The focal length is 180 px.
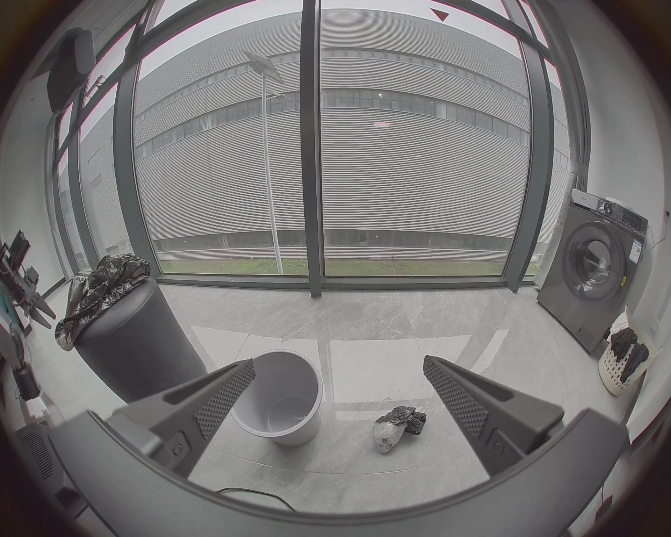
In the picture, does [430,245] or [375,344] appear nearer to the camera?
[375,344]

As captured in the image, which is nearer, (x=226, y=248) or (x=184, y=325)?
(x=184, y=325)

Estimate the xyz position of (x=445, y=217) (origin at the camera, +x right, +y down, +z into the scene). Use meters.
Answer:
(0.660, -0.317, 0.961)

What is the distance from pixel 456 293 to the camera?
3.468 ft

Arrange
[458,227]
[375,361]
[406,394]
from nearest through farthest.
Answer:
[406,394], [375,361], [458,227]

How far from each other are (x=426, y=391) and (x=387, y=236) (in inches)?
31.75

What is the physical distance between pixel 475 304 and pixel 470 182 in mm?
742

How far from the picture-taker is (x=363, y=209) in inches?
37.73

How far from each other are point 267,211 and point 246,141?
0.408m

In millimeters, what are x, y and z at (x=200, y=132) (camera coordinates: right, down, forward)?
(-766, -787, 725)

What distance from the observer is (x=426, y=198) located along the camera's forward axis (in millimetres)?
915

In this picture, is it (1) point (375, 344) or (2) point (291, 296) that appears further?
(2) point (291, 296)

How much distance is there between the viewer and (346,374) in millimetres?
634

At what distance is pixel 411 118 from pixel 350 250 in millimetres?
805

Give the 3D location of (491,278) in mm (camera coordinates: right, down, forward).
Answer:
(1185, 65, 1111)

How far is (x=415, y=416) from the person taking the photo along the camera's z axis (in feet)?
1.399

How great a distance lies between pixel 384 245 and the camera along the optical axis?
1.060 m

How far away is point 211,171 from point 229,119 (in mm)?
313

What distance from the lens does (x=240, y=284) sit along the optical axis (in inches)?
44.84

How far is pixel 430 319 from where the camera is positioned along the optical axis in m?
0.875

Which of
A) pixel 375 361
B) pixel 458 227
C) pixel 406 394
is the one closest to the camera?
pixel 406 394

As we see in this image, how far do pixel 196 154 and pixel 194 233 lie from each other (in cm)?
51.5

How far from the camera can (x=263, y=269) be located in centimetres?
115.9
